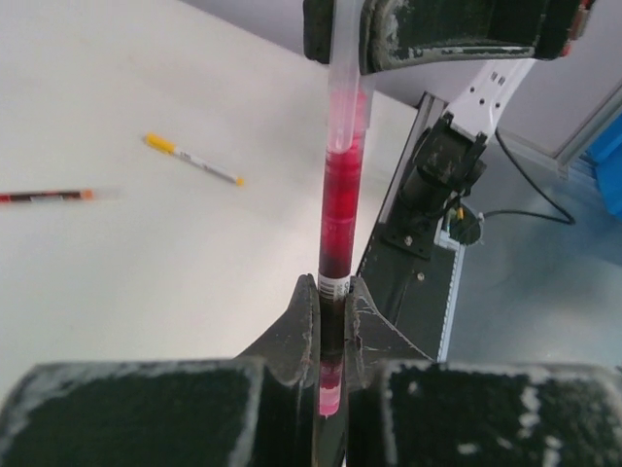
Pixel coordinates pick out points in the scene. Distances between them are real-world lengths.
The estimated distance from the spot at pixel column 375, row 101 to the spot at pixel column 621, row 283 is 51 cm.
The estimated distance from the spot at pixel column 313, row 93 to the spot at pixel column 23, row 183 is 44 cm.
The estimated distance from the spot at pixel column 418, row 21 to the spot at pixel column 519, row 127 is 80 cm.
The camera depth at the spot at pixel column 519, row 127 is 78 cm.
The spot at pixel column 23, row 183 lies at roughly 49 cm from the camera.
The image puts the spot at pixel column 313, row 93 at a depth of 73 cm.
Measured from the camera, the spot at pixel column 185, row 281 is 46 cm away.
